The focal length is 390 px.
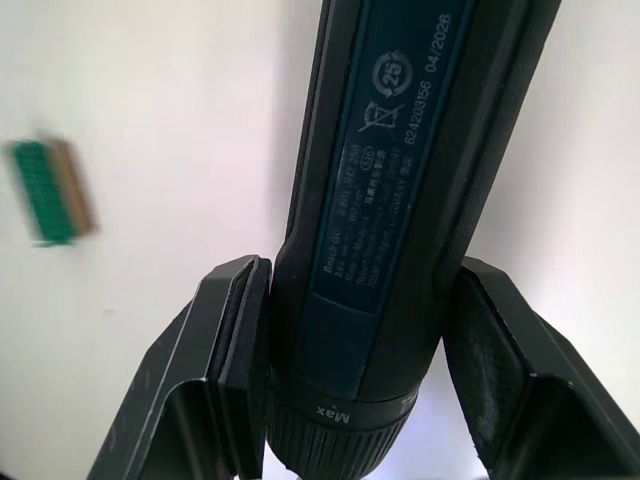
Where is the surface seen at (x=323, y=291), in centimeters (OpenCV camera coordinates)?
(0.1, 1.0, 7.1)

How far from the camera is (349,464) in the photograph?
8.7 cm

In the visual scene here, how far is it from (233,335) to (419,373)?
41 millimetres

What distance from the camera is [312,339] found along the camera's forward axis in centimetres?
7.5

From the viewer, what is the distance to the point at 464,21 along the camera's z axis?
5.5 centimetres

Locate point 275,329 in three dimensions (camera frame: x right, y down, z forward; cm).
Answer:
(-0.9, 1.9, 8.0)

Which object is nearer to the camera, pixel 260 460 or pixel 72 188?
pixel 260 460

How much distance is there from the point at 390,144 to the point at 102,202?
0.17 metres

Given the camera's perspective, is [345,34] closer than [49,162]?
Yes

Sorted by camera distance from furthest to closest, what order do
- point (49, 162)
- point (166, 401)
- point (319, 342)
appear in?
1. point (49, 162)
2. point (319, 342)
3. point (166, 401)

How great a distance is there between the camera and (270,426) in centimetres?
9.2

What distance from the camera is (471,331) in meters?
0.07

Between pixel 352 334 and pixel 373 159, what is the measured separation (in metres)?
0.03

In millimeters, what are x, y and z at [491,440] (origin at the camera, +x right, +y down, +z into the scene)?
(29, 35, 66)

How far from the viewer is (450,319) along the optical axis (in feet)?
0.28

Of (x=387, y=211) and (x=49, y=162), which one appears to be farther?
(x=49, y=162)

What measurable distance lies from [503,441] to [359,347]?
28mm

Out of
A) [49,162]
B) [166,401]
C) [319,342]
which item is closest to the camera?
[166,401]

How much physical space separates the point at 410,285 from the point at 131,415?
4.7cm

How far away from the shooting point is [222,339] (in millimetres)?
63

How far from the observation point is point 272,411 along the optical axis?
0.09 meters

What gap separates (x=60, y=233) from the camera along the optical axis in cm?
17.8

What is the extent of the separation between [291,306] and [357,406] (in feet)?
0.08
